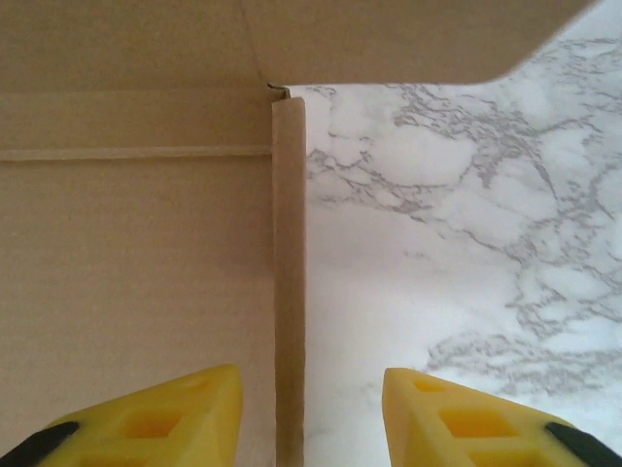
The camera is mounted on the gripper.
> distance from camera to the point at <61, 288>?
14.7 centimeters
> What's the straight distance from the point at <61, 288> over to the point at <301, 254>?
10.6 centimeters
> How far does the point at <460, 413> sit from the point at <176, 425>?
5.1 centimeters
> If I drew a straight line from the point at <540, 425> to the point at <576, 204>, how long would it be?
11.7 centimeters
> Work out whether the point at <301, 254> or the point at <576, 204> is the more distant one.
The point at <576, 204>
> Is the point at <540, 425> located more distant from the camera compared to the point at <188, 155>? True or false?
False
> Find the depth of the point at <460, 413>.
7.0 centimeters
